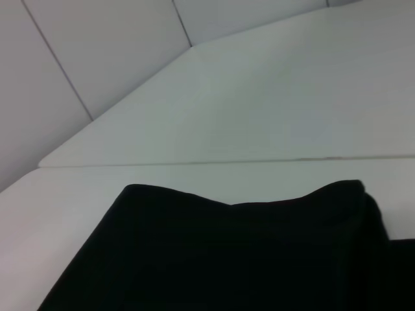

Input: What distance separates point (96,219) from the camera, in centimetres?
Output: Looking through the camera, point (96,219) is about 46.8 cm away.
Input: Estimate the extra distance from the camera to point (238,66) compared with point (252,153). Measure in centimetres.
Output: Measured from the camera, point (238,66) sits behind point (252,153) by 33.2 cm.
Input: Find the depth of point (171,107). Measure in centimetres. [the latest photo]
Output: The depth of point (171,107) is 73.2 cm.
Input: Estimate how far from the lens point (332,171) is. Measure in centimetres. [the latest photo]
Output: The distance between the lens and point (332,171) is 36.3 cm.
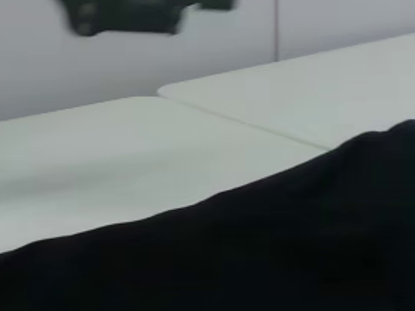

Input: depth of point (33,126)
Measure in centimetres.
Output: The estimated depth of point (33,126) from the camera is 79.4 cm.
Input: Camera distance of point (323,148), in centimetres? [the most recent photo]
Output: Relative to the camera, point (323,148) sits at a depth of 69.8 cm.
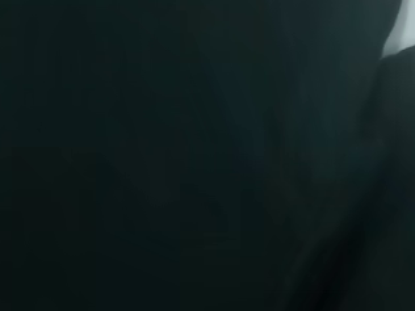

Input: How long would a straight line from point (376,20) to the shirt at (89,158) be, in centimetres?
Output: The straight-line distance between point (376,20) and the shirt at (89,158) is 10.1 cm.
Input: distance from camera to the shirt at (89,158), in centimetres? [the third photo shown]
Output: The distance between the lens and the shirt at (89,158) is 26.3 cm.
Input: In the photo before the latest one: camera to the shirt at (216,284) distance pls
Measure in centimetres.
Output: The shirt at (216,284) sits 45.7 cm from the camera.
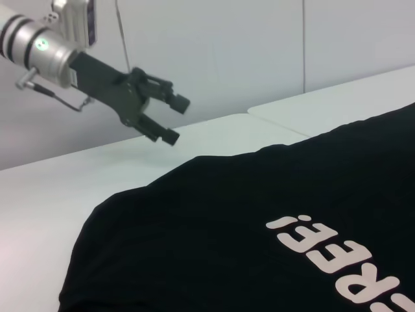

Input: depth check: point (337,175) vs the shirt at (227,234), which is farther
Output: Of point (337,175) and the shirt at (227,234), the camera is farther from point (337,175).
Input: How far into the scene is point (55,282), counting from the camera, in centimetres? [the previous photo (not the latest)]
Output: The picture puts point (55,282) at a depth of 24.8 cm.
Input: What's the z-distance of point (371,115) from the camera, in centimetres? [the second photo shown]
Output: The scene depth at point (371,115) is 77.9 cm.
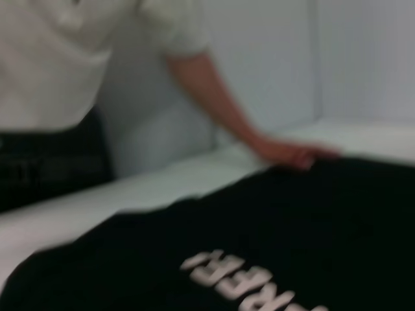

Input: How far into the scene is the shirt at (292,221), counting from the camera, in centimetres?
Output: The camera is separated from the shirt at (292,221) by 53.6 cm.
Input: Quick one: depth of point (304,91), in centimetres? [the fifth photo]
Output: From the lens, point (304,91) is about 116.4 cm away.
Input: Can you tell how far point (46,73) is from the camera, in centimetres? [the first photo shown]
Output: Along the camera's viewing axis, point (46,73) is 82.2 cm out.
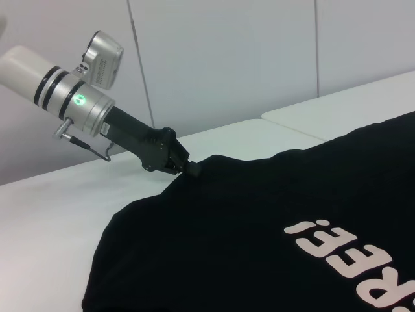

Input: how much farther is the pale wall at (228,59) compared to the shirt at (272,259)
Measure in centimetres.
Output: The distance from the camera to the pale wall at (228,59) minus the distance to the shirt at (272,259) comes out to 46.1 cm.
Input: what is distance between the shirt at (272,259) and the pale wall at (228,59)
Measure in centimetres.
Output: The shirt at (272,259) and the pale wall at (228,59) are 55.2 cm apart.
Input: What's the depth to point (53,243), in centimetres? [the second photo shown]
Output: Point (53,243) appears at a camera distance of 49.9 cm.
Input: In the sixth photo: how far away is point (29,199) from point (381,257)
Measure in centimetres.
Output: The distance of point (381,257) from point (29,199) is about 48.8 cm.
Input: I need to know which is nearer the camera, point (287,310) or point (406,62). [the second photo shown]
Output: Looking at point (287,310) and point (406,62), what sits nearer the lens is point (287,310).
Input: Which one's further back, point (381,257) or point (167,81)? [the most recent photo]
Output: Of point (381,257) and point (167,81), the camera is farther from point (167,81).
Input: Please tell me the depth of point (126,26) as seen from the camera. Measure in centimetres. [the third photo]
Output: Relative to the camera, point (126,26) sits at a depth of 28.1 cm.
